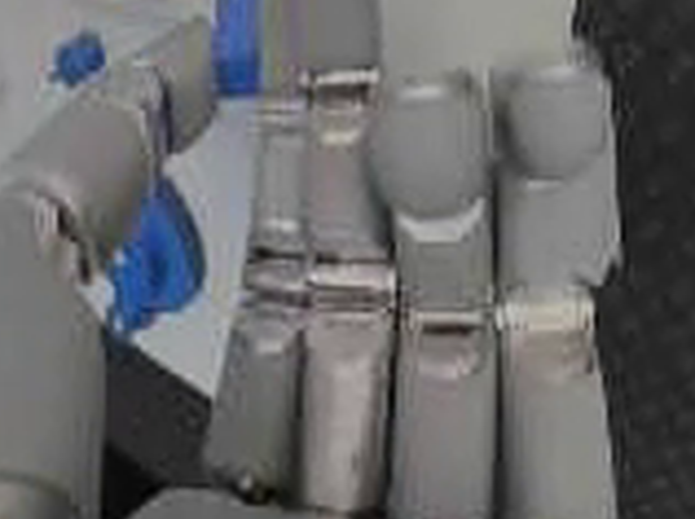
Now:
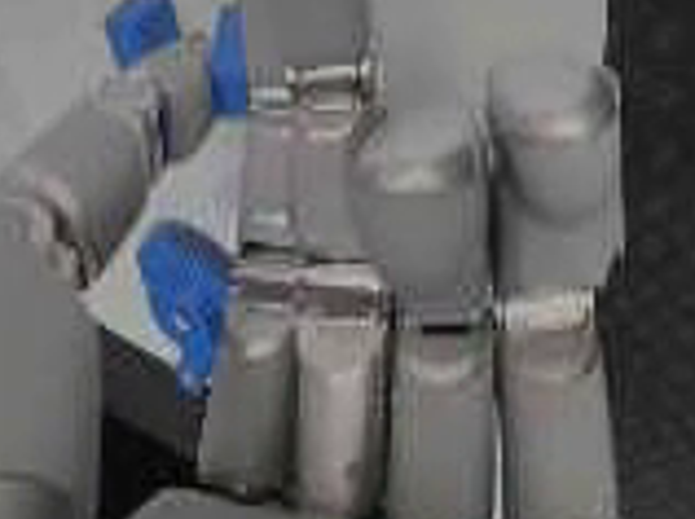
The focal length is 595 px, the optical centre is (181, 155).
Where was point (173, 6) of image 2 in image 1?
out of view
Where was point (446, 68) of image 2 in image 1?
out of view
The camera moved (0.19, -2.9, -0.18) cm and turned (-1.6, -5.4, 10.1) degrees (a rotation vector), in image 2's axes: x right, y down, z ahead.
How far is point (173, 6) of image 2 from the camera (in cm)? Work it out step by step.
Match in image 1: out of view, so can't triangulate
Estimated depth: about 16.0 cm
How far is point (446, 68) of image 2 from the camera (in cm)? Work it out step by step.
Match in image 1: out of view, so can't triangulate
Estimated depth: about 12.9 cm
